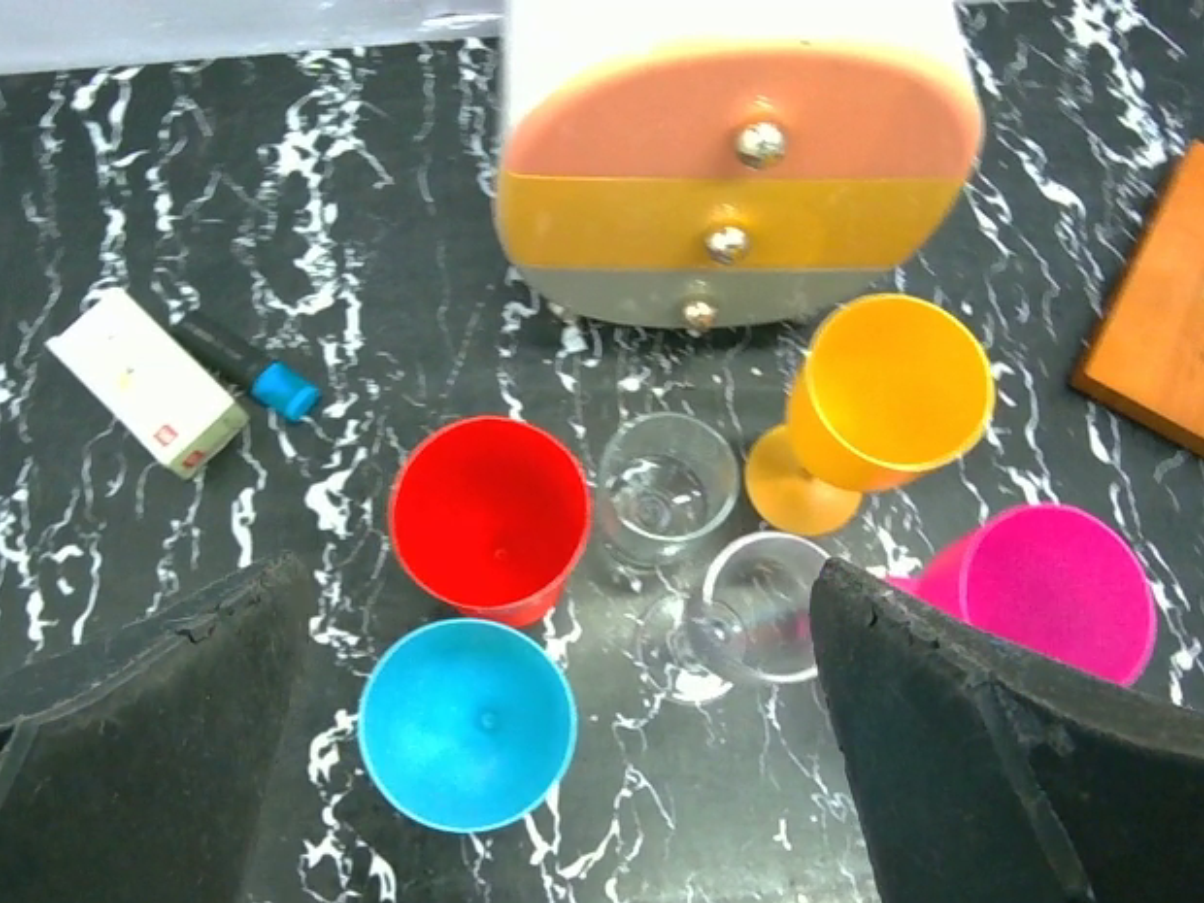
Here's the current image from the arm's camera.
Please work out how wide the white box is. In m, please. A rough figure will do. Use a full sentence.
The white box has a width of 0.06 meters.
